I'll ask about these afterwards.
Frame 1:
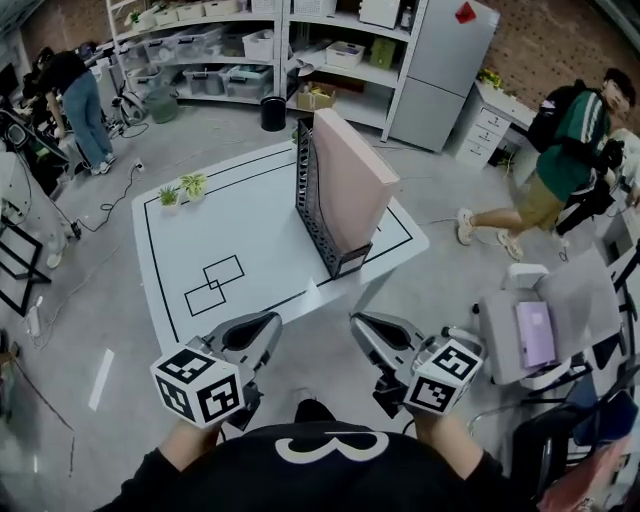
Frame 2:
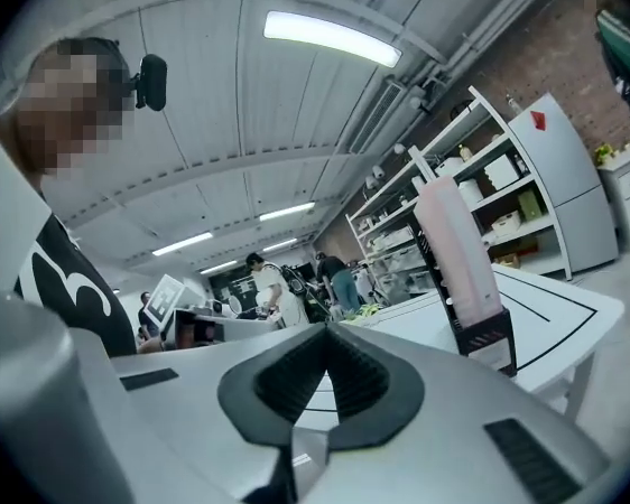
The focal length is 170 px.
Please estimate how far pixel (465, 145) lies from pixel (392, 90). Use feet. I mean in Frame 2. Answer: 4.1ft
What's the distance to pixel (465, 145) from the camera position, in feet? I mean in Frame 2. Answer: 5.0ft
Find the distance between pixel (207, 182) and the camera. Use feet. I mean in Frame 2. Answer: 7.5ft
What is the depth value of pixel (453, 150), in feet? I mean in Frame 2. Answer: 5.7ft
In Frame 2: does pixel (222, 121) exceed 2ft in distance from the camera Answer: Yes
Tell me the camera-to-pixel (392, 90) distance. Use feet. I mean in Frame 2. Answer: 4.8ft
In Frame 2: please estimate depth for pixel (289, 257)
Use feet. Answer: 19.8ft
